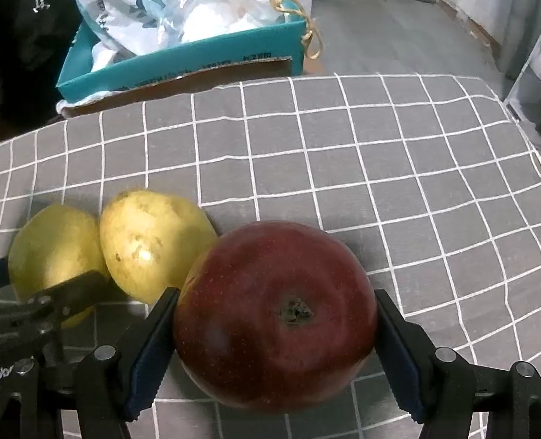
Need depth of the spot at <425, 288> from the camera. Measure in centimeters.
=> 17.3 centimeters.
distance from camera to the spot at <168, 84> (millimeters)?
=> 357 millimeters.
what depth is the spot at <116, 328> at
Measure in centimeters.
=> 17.1 centimeters.
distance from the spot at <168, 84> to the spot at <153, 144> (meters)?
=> 0.193 meters.
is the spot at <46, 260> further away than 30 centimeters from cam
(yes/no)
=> No.
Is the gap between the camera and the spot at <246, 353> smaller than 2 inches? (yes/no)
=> No.
